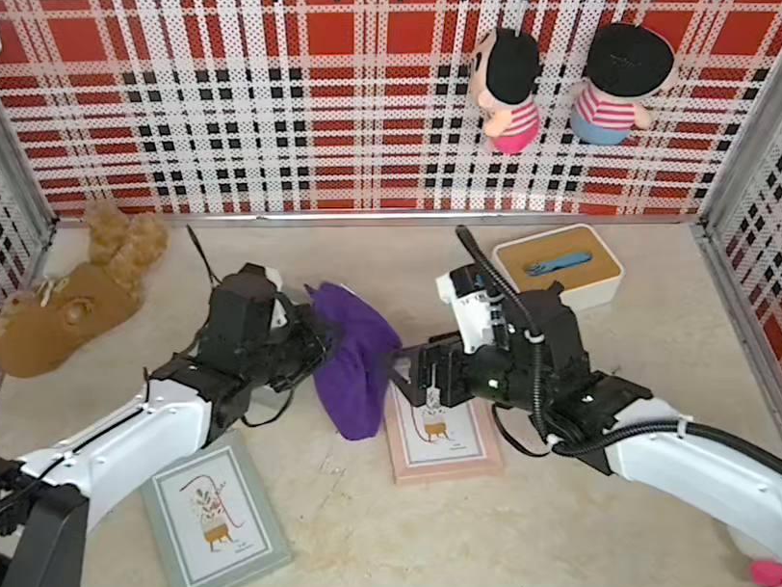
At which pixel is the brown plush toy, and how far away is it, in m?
(41, 327), 0.981 m
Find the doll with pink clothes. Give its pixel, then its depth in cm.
(506, 77), 99.3 cm
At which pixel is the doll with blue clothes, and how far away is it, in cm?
(629, 64), 94.0 cm
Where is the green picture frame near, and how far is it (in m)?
(215, 537), 0.874 m
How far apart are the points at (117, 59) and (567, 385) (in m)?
0.788
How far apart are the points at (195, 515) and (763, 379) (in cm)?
84.4
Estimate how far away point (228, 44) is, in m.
1.026
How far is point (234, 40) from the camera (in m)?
1.016
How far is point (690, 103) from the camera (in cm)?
110.5
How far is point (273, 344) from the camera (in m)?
0.765
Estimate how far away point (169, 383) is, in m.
0.641
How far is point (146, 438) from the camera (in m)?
0.558
